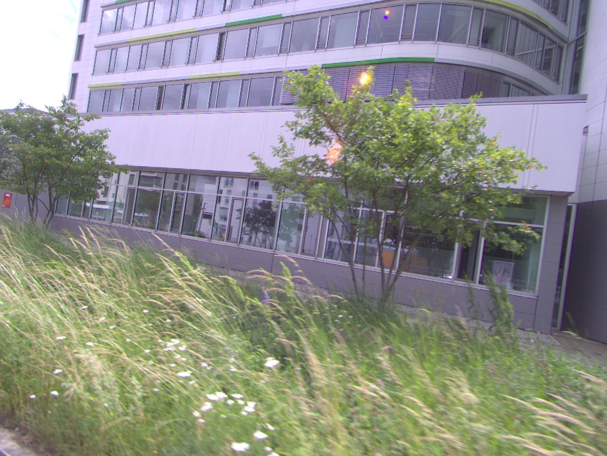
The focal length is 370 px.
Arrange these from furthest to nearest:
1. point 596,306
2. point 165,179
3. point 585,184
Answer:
point 165,179 > point 585,184 > point 596,306

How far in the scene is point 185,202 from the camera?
51.1ft

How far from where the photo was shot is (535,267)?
1070cm

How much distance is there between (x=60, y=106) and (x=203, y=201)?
32.6ft

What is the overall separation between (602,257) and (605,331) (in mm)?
1907

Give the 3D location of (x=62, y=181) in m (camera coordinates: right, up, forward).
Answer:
(-7.02, 1.31, 10.55)

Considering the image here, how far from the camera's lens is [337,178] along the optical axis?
5.64 m

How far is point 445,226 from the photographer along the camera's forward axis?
21.4 feet

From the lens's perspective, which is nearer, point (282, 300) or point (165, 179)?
point (282, 300)

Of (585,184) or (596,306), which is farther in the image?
(585,184)

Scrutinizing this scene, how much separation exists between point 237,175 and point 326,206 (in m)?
10.3

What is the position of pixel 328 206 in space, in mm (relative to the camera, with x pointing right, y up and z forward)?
(320, 262, 4955)

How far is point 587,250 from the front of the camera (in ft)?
36.5

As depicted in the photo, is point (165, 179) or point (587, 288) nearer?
point (587, 288)

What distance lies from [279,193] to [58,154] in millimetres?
6246

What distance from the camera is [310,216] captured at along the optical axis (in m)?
5.46

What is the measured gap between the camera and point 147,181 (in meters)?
17.8

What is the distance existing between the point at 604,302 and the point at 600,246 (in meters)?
1.49

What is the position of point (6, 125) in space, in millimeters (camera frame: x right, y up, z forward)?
(-6860, 2281, 8329)

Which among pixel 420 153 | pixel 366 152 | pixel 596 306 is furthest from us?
pixel 596 306

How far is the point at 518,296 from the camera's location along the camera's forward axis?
34.4 feet

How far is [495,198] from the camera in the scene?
182 inches

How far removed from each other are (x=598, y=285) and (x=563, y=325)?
1602mm
